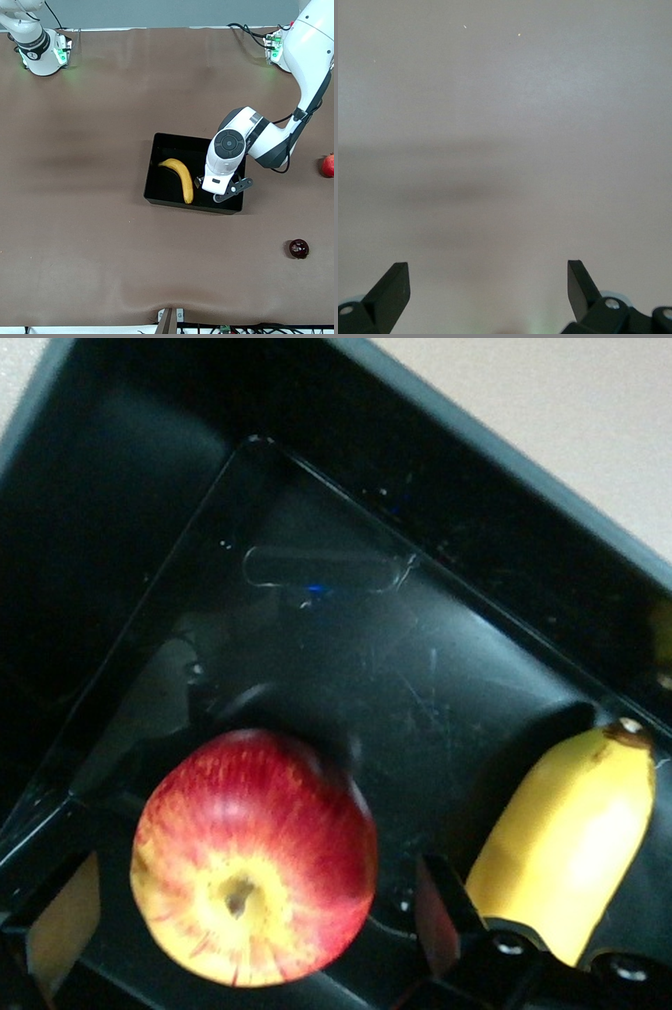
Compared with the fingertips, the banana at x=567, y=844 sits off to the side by 9.7 centimetres right.
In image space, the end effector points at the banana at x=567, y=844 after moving up.
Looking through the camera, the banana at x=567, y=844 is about 16.8 centimetres away.
